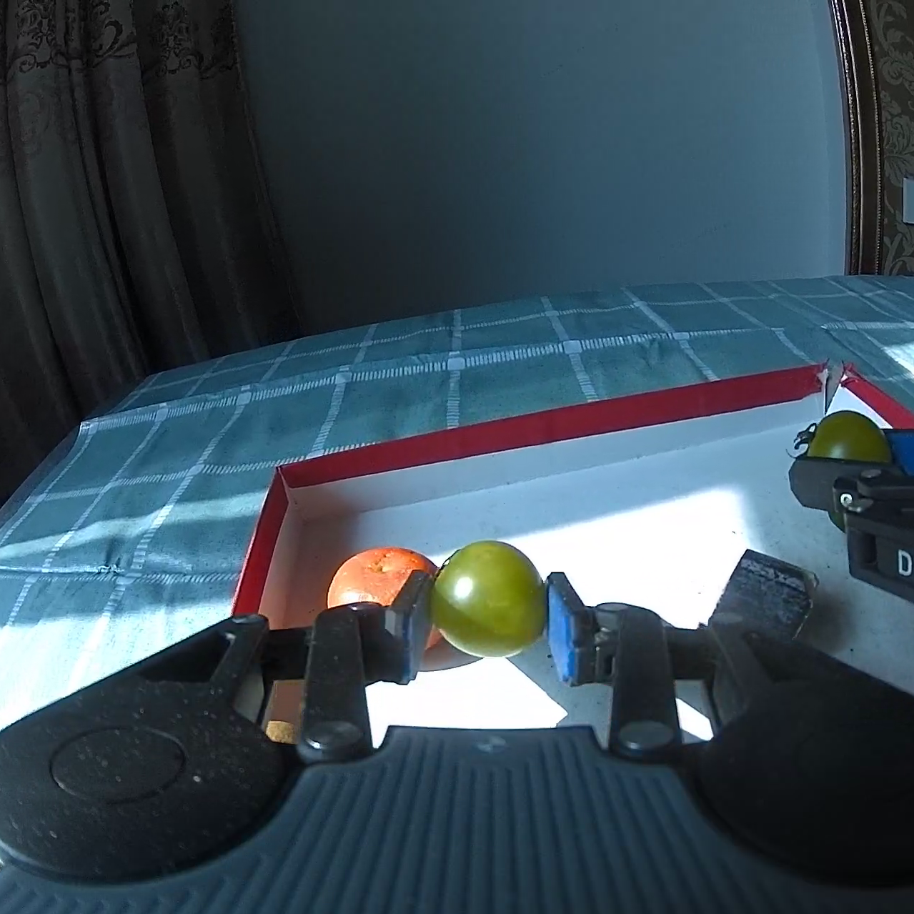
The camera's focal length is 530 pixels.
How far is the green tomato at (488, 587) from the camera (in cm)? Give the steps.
True size ≈ 3.2 cm
Opposite edges: (488, 541), (488, 657)
Apparent size = 657 - 541 = 116 px
Depth = focal length × true size / apparent size = 530 × 3.2 / 116 = 14.6 cm
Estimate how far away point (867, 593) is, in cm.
17.3
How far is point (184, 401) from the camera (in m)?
0.417
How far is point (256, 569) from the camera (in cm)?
19.5
